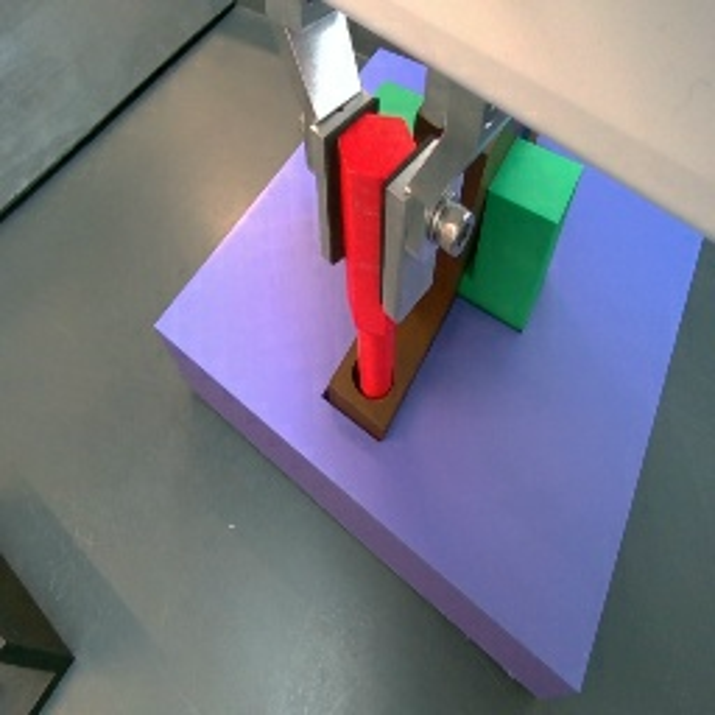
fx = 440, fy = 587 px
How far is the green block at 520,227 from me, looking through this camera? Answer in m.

About 0.182 metres

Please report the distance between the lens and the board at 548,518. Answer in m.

About 0.179 metres

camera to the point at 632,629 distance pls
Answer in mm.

About 207 millimetres

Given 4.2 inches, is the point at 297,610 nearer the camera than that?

No

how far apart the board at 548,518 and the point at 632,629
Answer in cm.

About 7.7 centimetres

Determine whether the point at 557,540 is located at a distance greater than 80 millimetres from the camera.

Yes

